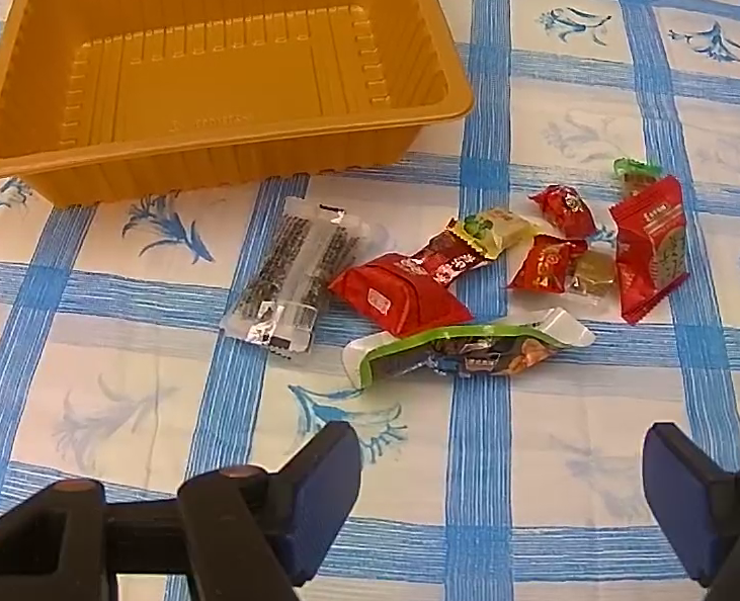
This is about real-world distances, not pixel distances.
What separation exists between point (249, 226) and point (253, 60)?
143 mm

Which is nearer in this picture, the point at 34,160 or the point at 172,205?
the point at 34,160

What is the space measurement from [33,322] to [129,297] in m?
0.055

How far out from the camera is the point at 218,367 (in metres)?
0.362

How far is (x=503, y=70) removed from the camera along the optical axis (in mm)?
490

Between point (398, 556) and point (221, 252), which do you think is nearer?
point (398, 556)

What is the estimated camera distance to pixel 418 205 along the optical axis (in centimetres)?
42.3

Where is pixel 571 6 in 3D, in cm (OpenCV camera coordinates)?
(15.1, -22.8, 53.7)

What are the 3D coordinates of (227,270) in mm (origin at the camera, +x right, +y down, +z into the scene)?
(-76, -15, 395)

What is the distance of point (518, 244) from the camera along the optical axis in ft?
1.310

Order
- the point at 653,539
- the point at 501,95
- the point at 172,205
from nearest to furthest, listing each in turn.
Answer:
the point at 653,539 → the point at 172,205 → the point at 501,95

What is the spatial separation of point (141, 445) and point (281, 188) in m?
0.169

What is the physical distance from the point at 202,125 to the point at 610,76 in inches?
10.90

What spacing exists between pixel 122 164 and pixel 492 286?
206 mm

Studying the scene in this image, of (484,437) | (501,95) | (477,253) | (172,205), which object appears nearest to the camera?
(484,437)

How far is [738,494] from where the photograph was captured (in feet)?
0.296

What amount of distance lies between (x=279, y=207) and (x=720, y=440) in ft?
0.867

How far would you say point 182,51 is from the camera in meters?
0.496

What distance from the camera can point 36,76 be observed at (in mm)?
432

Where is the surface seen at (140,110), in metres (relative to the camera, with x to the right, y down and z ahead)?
(-0.151, -0.119, 0.463)

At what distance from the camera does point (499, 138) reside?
454 mm

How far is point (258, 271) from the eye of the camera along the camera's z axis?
37.5 centimetres

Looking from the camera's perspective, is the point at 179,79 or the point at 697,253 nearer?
the point at 697,253
